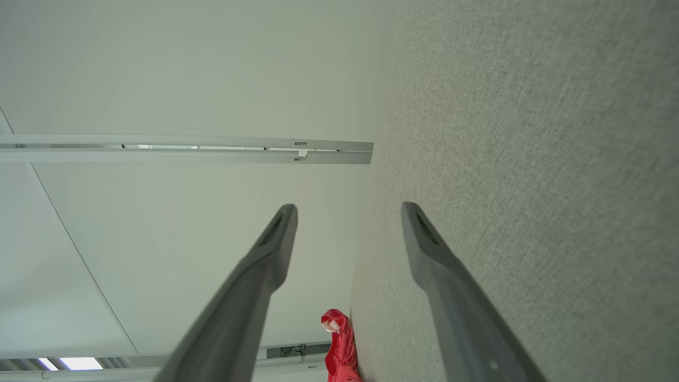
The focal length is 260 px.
how far the surface at x=572, y=306 from the surface at x=349, y=43
[A] 1064 mm
[B] 688 mm
[C] 288 mm
[D] 445 mm
Answer: [B]
How far into the scene is the surface at x=366, y=263, counting from the camera?
[A] 444 mm
[B] 704 mm
Answer: [A]
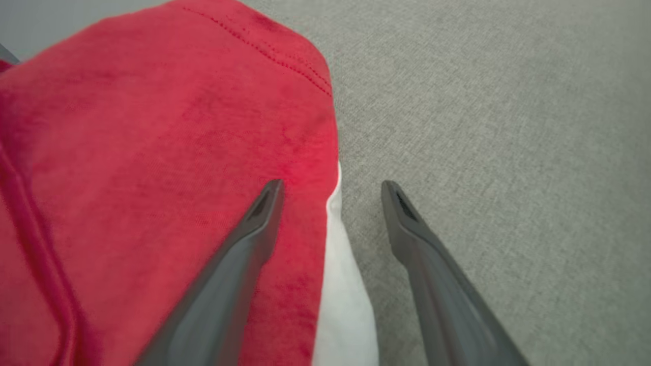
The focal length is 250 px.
how far the surface at x=384, y=343 from the surface at x=394, y=141
[A] 86 mm
[B] 56 mm
Answer: [A]
How far into the scene is the surface at x=564, y=59, counting from the camera?
[A] 1374 mm
[B] 170 mm
[C] 684 mm
[D] 341 mm
Answer: [B]
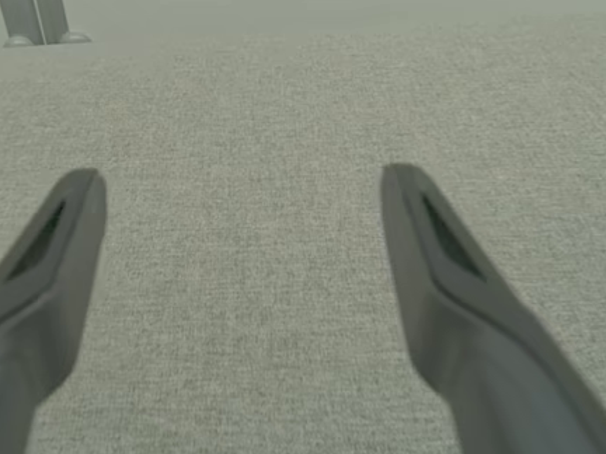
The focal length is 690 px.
how far the surface at x=291, y=244 from the surface at x=467, y=358
[A] 139 mm
[B] 197 mm
[C] 278 mm
Answer: [B]
How far into the scene is the surface at x=415, y=432, counting from the camera?
[A] 221 mm
[B] 392 mm
Answer: [A]
